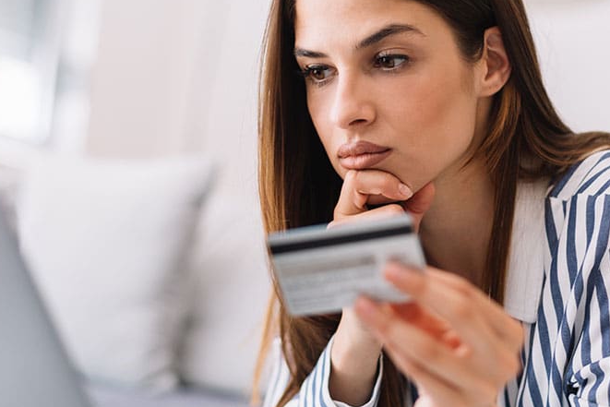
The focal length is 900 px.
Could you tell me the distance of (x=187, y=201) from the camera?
189 centimetres

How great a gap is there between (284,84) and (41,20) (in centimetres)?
222

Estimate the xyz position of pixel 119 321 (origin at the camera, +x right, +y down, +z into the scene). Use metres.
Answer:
(-0.37, 0.24, 1.80)

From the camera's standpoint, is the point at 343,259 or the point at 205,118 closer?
the point at 343,259

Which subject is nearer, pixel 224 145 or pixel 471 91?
pixel 471 91

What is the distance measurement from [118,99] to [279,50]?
1948 mm

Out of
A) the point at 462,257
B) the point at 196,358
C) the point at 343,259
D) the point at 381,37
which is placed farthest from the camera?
the point at 196,358

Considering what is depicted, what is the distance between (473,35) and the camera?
1038 millimetres

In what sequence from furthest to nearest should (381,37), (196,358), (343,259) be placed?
(196,358) > (381,37) > (343,259)

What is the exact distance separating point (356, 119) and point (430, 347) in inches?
17.8

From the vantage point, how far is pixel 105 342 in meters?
1.80

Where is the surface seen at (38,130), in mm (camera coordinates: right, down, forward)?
(-924, -253, 3101)

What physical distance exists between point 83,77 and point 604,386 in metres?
2.48

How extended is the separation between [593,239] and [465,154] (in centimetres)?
20

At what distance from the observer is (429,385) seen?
1.88 feet

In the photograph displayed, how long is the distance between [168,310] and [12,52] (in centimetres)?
161

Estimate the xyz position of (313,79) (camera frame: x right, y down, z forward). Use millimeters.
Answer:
(10, -147, 1077)

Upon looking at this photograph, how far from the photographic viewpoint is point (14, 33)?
10.0ft

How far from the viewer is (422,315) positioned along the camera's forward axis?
0.56m

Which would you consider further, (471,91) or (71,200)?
(71,200)

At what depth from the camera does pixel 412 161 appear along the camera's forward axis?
0.98 metres

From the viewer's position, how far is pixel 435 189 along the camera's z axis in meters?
1.07

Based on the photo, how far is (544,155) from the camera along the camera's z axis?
1.06 metres
